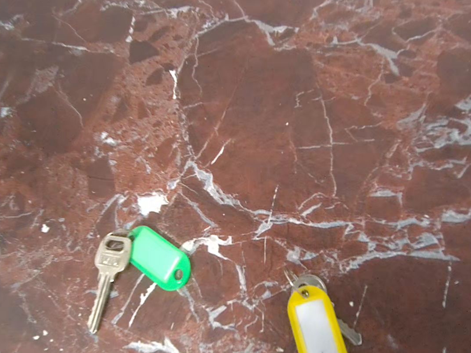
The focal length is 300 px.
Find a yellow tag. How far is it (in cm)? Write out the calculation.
Pixel: (319, 343)
Edge pixels: (297, 346), (341, 334)
Span in pixels = sqrt((341 - 297)^2 + (346 - 334)^2) = 46 px
True span ≈ 2.2 cm
Depth = focal length * true span / span in pixels = 300 * 2.2 / 46 = 14.3 cm
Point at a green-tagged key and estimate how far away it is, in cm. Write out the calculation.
Pixel: (159, 259)
Edge pixels: (145, 274), (169, 243)
Span in pixels = sqrt((169 - 145)^2 + (274 - 243)^2) = 39 px
True span ≈ 2.2 cm
Depth = focal length * true span / span in pixels = 300 * 2.2 / 39 = 16.9 cm
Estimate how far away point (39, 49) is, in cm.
27.3
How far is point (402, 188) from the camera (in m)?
0.163
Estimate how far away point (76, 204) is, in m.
0.204
